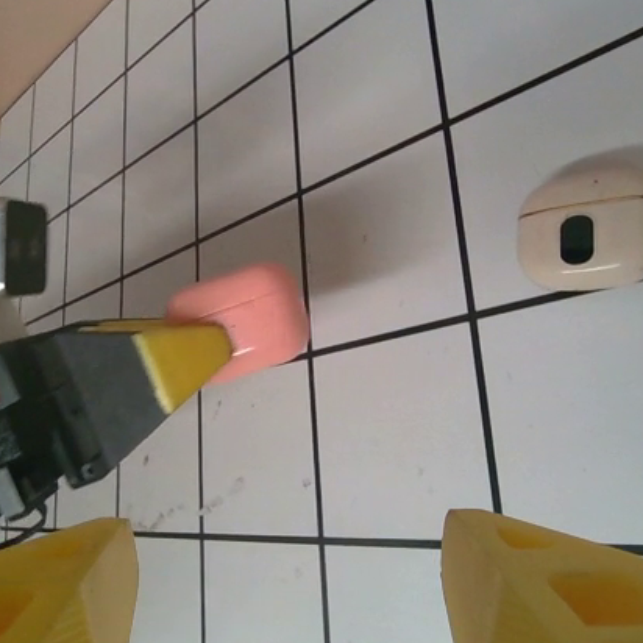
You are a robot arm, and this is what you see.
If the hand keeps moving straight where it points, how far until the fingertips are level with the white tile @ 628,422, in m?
0.122
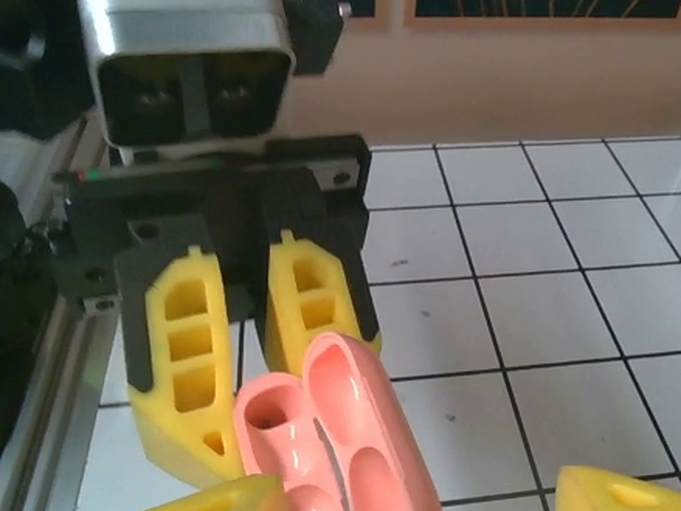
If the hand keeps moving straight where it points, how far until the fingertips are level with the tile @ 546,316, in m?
0.382
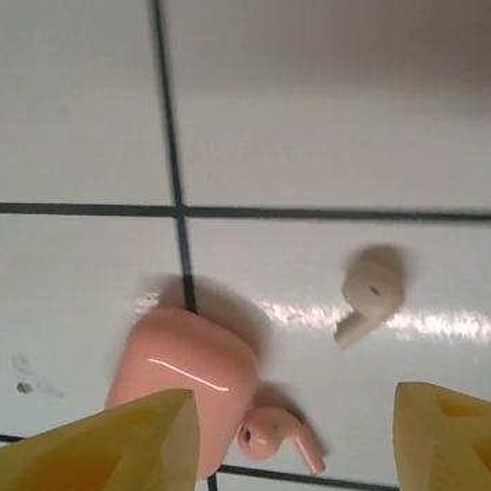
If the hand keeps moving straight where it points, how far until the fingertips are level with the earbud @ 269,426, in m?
0.060
